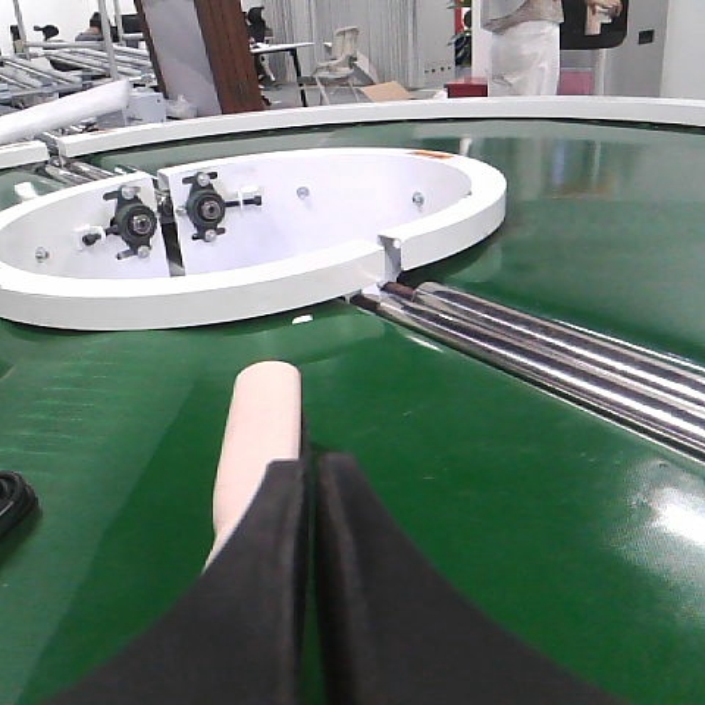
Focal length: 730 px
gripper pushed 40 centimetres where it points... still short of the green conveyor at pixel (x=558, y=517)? No.
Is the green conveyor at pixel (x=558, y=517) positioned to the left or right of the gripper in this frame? right
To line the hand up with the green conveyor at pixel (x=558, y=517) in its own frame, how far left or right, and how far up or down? 12.7 centimetres right, 14.8 centimetres down.
